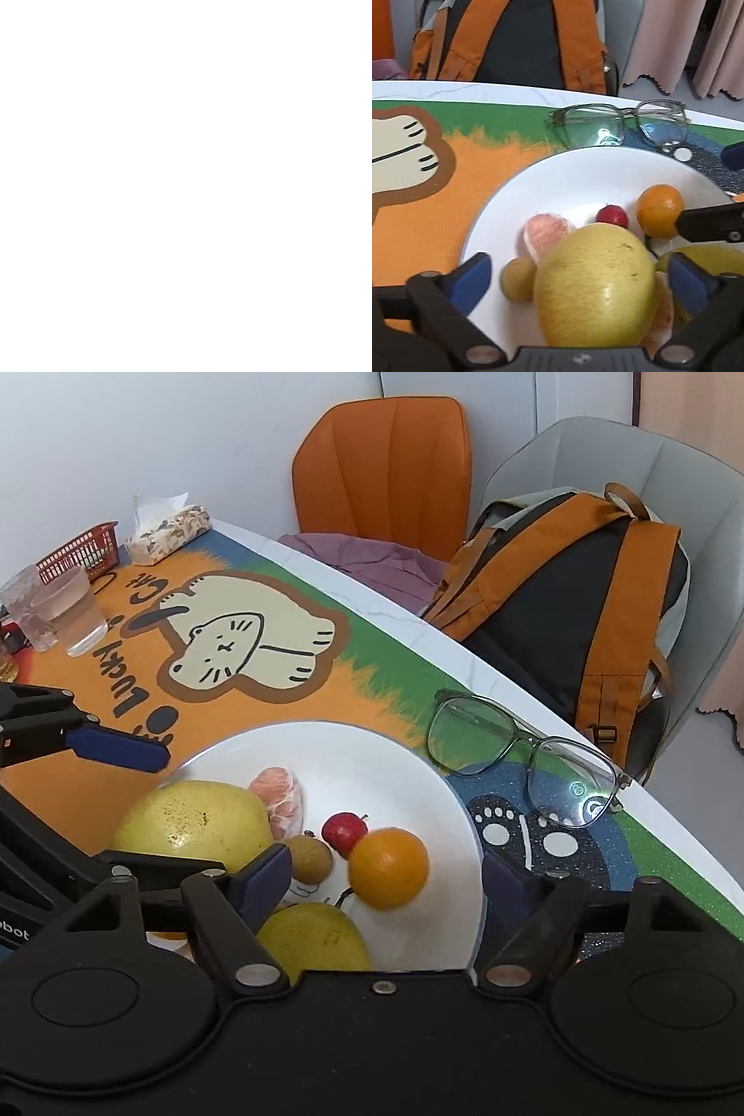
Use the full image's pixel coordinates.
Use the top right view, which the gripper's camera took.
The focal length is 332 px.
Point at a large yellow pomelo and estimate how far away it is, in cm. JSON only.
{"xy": [596, 283], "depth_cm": 12.1}
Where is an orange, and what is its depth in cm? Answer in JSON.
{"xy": [660, 211], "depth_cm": 21.3}
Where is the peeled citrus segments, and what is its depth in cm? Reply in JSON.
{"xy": [547, 234], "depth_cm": 20.6}
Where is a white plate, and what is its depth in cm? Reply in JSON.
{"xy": [584, 172], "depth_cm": 24.5}
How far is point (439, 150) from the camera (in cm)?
28.4
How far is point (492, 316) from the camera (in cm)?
18.0
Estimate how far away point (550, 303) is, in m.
0.124
